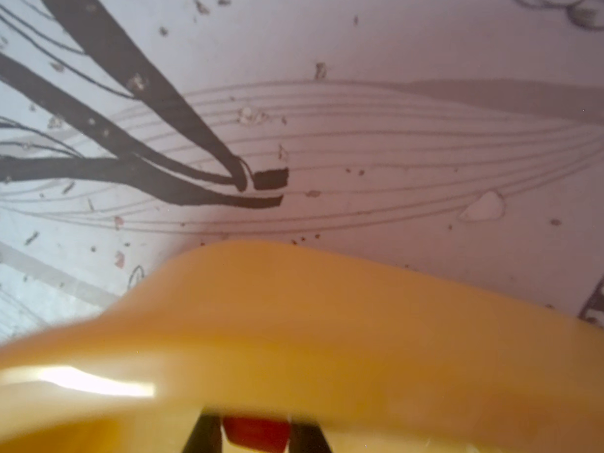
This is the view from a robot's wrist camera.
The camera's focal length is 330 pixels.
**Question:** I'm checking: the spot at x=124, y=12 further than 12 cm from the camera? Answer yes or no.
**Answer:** no

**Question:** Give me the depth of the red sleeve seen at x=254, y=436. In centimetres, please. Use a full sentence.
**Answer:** Along the camera's viewing axis, the red sleeve seen at x=254, y=436 is 8.9 cm out.

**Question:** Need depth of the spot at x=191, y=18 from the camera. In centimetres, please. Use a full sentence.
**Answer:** The depth at the spot at x=191, y=18 is 7.5 cm.

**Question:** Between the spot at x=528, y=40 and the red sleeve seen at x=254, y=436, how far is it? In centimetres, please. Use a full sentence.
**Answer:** A straight line from the red sleeve seen at x=254, y=436 to the spot at x=528, y=40 would be 11.3 cm long.

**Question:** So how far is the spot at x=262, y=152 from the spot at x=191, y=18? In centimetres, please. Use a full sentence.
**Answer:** The distance from the spot at x=262, y=152 to the spot at x=191, y=18 is 3.3 cm.

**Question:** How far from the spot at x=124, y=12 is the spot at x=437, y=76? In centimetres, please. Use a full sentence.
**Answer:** The segment joining the spot at x=437, y=76 and the spot at x=124, y=12 has a length of 7.5 cm.

